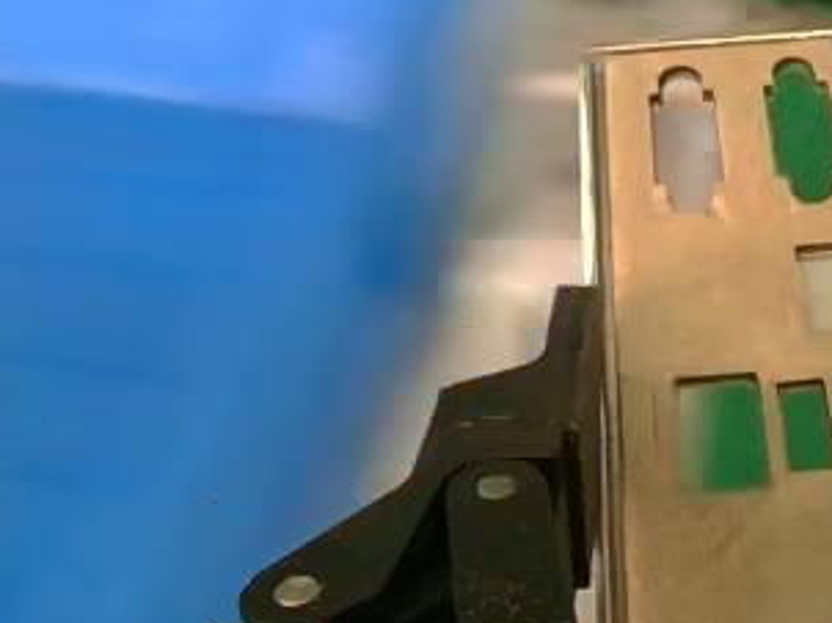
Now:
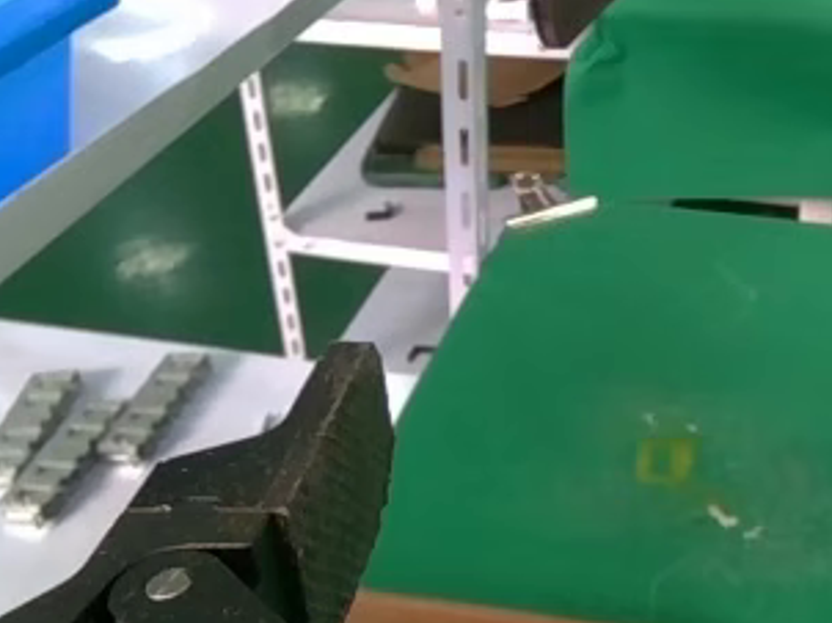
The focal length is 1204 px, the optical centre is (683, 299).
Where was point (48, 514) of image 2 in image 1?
hidden
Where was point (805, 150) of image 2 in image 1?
out of view
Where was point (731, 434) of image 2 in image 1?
out of view
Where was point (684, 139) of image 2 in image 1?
out of view
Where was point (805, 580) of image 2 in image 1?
out of view
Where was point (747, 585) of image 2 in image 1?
out of view
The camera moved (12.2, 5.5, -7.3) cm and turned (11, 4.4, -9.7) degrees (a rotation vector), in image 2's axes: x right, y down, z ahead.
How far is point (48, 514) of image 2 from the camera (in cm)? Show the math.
In image 1: hidden, so can't triangulate
Depth by eye ≈ 78.7 cm
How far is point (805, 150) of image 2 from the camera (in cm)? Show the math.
In image 1: out of view, so can't triangulate
Depth by eye ≈ 145.0 cm
